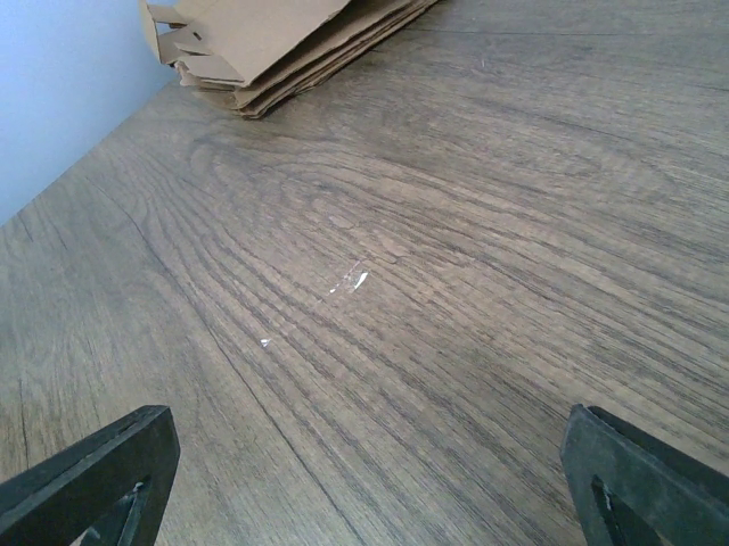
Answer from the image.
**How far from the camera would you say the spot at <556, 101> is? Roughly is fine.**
26 cm

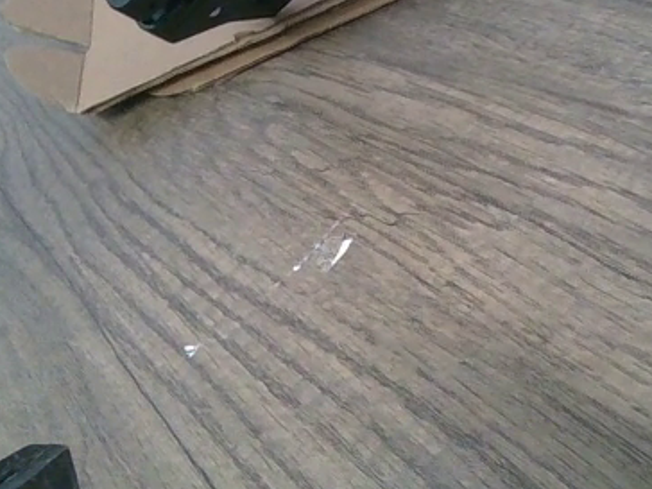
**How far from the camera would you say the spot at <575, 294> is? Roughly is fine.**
19 cm

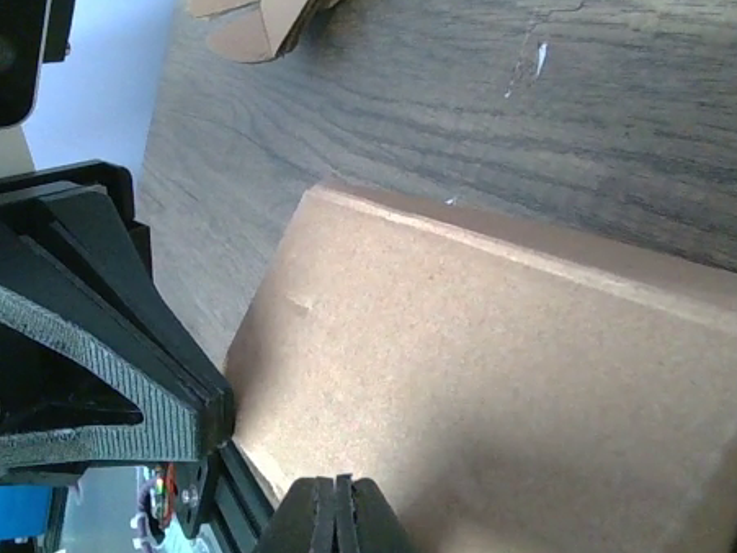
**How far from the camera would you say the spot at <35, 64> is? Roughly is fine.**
15 cm

